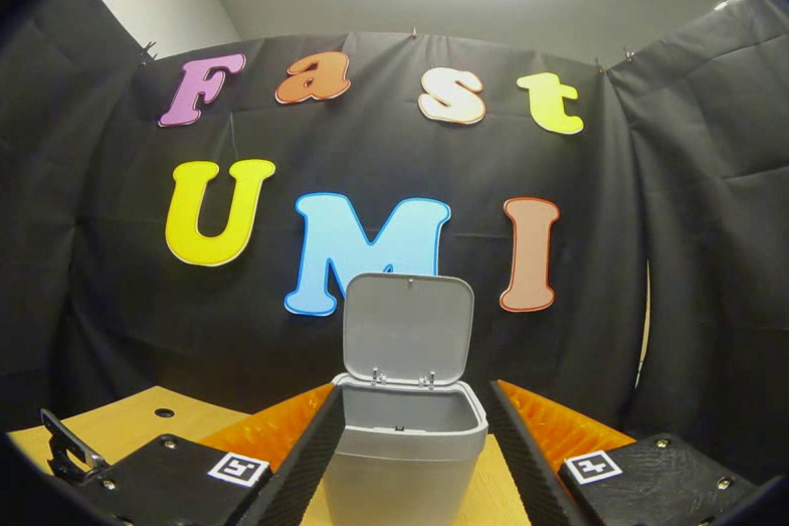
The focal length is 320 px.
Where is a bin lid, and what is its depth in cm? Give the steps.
Pixel: (409, 312)
Edges: (343, 325), (471, 333)
Size in the image = sqrt((471 - 343)^2 + (333 - 325)^2) = 128 px
Actual size ≈ 18.9 cm
Depth = focal length * actual size / size in the image = 320 * 18.9 / 128 = 47.2 cm
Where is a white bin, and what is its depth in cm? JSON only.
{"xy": [396, 480], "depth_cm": 25.2}
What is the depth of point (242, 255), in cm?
64.4
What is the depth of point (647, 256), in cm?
68.1
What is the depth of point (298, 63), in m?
0.743
